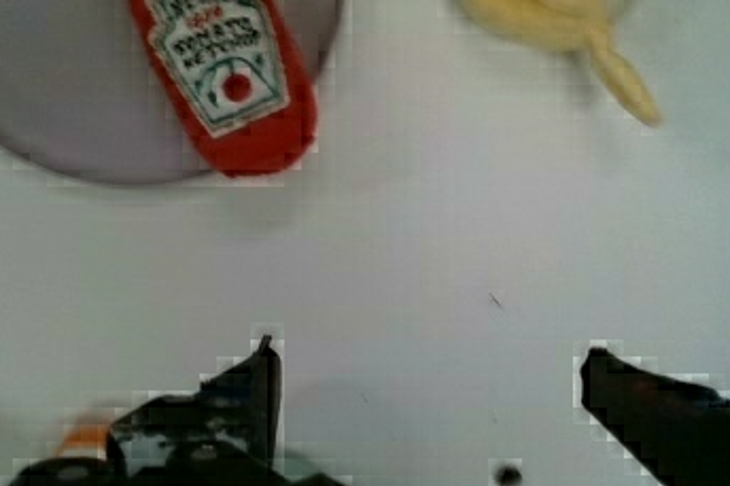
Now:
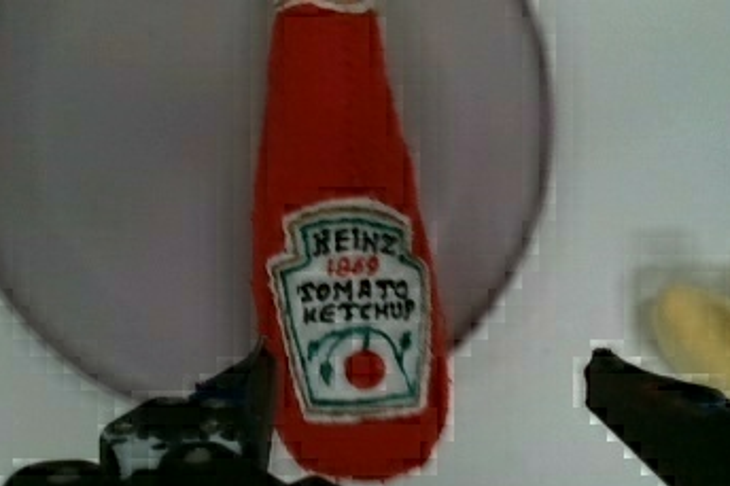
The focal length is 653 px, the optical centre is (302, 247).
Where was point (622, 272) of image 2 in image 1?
hidden
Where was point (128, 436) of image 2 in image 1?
on the gripper
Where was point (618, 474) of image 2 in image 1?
out of view
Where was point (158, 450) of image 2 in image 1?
on the gripper
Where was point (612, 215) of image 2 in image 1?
hidden
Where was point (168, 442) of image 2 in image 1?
on the gripper
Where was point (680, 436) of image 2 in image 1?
on the gripper
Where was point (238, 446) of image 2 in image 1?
on the gripper
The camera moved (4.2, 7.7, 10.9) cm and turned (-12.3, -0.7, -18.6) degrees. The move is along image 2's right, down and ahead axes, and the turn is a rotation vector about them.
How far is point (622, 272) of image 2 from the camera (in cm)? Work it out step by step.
Same point in image 1: hidden, so can't triangulate
Depth ≈ 27.5 cm
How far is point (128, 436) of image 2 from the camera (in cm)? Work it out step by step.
Same point in image 1: it moves with the camera, so can't triangulate
Depth ≈ 10.8 cm
